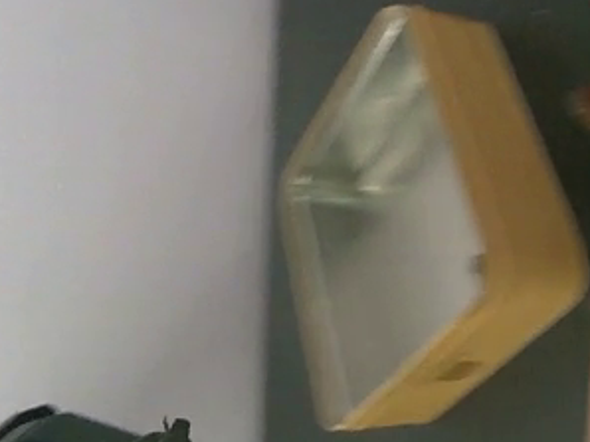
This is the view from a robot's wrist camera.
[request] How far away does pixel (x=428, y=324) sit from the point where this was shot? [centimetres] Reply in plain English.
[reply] Close to 46.2 cm.
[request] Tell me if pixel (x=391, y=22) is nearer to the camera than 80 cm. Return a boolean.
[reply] True
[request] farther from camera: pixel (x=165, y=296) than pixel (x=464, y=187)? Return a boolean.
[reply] True
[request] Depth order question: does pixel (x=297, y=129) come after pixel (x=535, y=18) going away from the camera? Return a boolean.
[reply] True
